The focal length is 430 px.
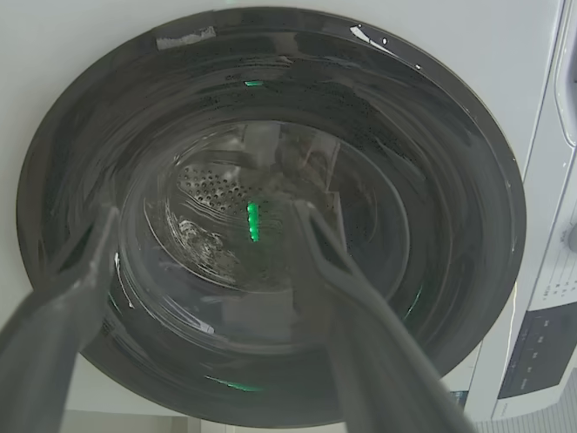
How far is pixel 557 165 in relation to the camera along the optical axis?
1.452ft

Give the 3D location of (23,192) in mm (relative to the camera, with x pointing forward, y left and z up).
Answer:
(382, 257, 23)

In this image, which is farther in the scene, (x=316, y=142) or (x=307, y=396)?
(x=307, y=396)

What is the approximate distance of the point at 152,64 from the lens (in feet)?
1.08

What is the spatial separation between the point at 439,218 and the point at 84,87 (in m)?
0.34

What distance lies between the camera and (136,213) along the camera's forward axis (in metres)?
0.44

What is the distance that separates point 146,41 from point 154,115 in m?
0.06

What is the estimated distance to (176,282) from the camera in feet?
1.72

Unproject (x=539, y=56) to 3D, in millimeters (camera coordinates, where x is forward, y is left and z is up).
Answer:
(382, -207, 134)

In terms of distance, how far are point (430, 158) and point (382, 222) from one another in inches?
3.44

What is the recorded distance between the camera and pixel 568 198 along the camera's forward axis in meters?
0.46

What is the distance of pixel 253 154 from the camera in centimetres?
43.9

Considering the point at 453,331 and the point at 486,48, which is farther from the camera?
the point at 453,331

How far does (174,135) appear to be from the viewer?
38.1 cm

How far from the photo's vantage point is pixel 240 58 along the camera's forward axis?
33.8 centimetres

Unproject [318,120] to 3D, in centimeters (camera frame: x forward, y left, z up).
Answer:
(37.8, -2.6, 8.4)

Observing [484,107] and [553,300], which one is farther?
[553,300]

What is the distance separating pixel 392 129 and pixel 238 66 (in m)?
0.14

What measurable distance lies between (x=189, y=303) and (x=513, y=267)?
352 millimetres

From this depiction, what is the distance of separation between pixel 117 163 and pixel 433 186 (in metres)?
0.29

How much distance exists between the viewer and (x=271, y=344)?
0.55m
